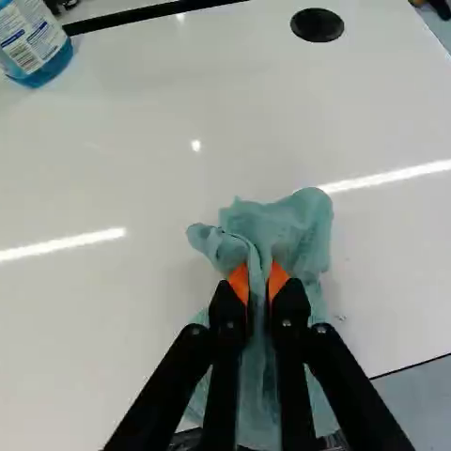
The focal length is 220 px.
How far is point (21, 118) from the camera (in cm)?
31.2
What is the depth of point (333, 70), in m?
0.342
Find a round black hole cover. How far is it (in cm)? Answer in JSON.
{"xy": [316, 24], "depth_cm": 37.2}
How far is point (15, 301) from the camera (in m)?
0.234
